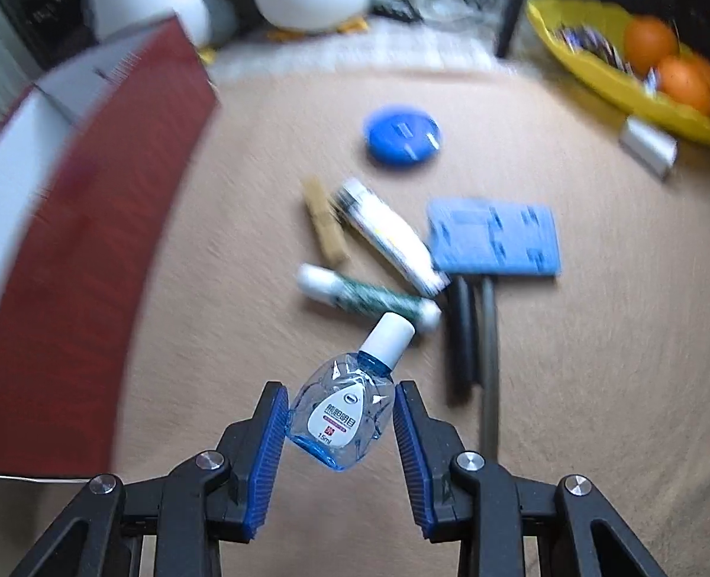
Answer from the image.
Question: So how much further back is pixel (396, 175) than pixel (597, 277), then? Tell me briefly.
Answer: Looks like 40mm.

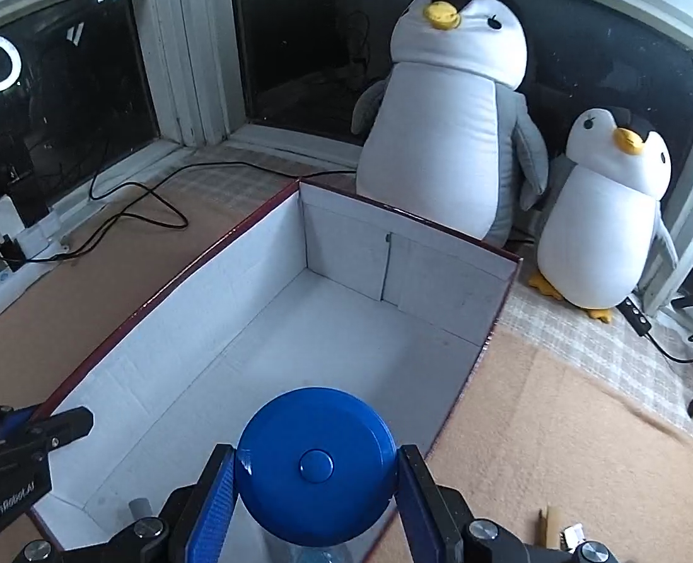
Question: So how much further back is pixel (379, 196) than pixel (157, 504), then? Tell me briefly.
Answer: Looks like 184mm.

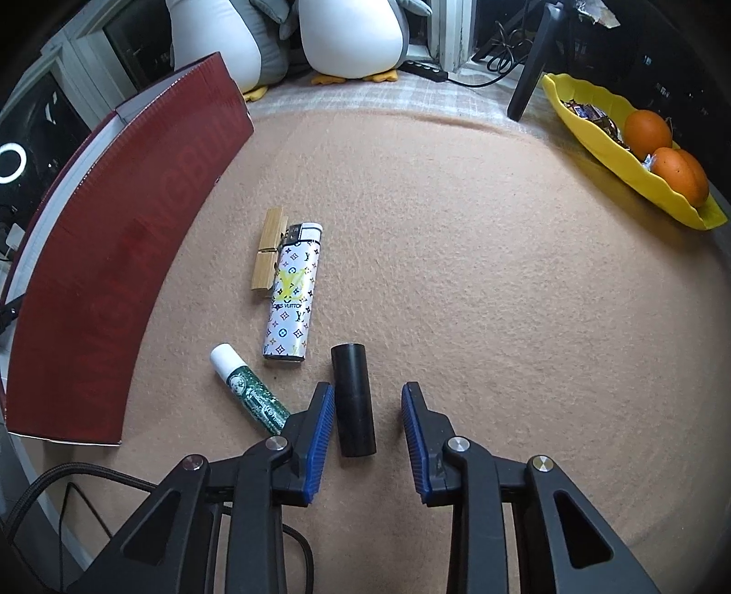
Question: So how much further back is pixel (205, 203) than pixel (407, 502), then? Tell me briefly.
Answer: Looks like 80mm.

